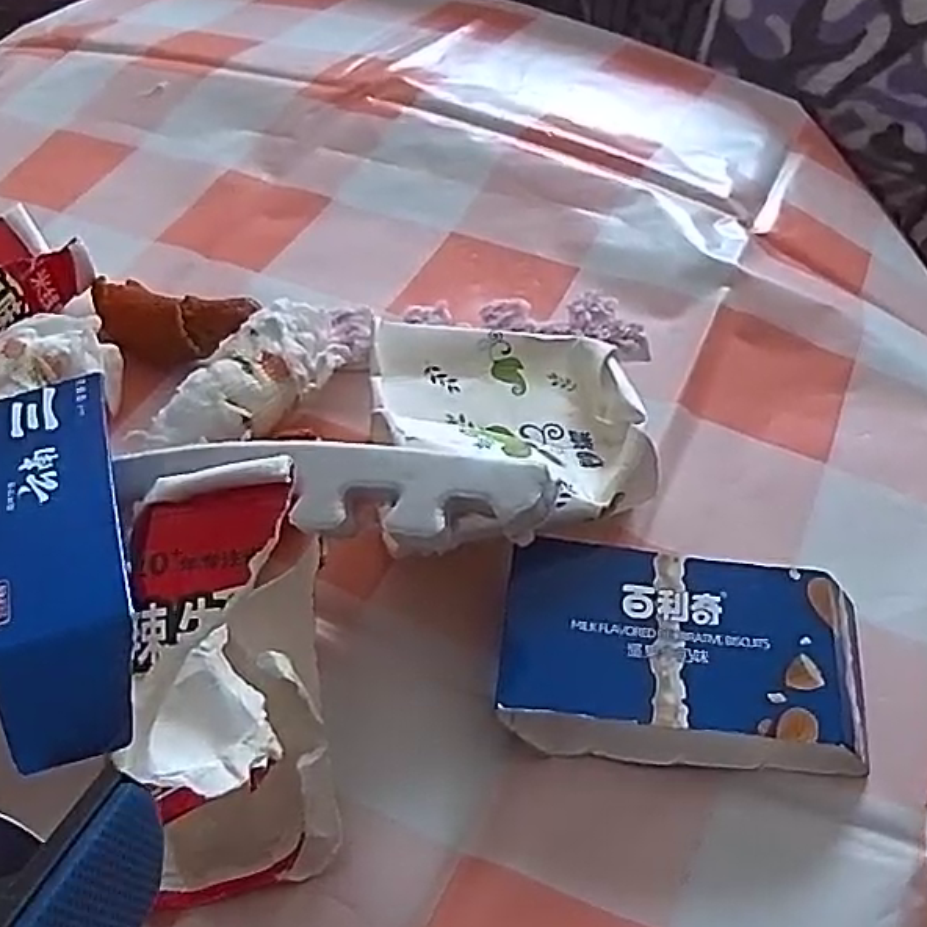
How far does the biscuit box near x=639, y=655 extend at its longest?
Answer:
10 centimeters
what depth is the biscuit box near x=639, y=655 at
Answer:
25 centimeters
